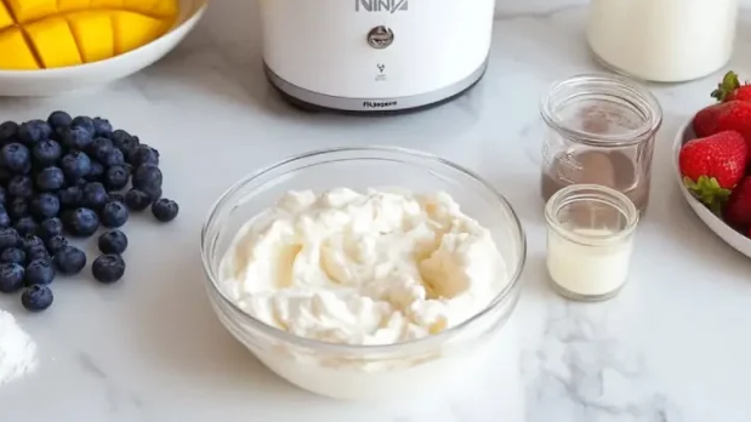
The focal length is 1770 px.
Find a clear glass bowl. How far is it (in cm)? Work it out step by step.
Pixel: (365, 359)
Opposite edges: (202, 252), (517, 297)
Apparent size = √((517 − 202)² + (297 − 252)²) = 318 px
Real size ≈ 17.2 cm
Distance from the camera = focal length × real size / apparent size = 1770 × 17.2 / 318 = 95.7 cm
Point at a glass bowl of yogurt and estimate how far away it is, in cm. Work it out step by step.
Pixel: (363, 269)
Opposite edges: (202, 260), (519, 277)
Apparent size = √((519 − 202)² + (277 − 260)²) = 317 px
Real size ≈ 17.7 cm
Distance from the camera = focal length × real size / apparent size = 1770 × 17.7 / 317 = 98.8 cm
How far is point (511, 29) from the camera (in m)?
1.281
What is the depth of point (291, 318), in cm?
94.4
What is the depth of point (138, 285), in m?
1.035
